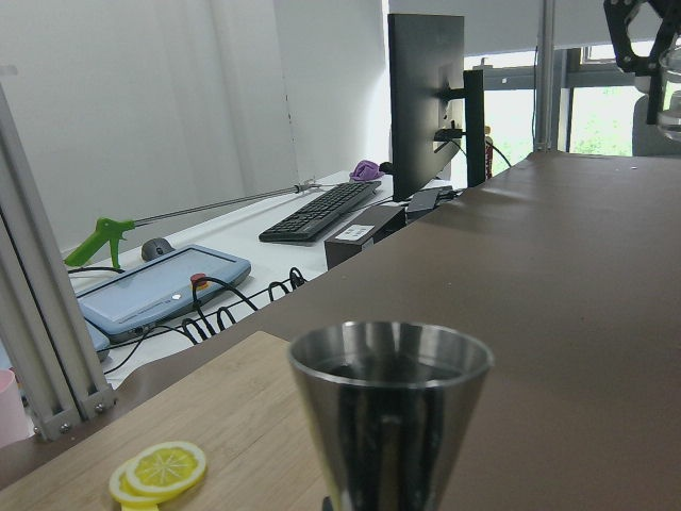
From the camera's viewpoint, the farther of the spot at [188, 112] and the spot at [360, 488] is the spot at [188, 112].
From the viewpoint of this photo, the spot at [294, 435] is 15.9 inches away.
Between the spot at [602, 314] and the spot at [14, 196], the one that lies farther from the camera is the spot at [602, 314].
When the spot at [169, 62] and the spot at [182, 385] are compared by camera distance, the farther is the spot at [169, 62].
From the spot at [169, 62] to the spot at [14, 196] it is 95.0 inches.
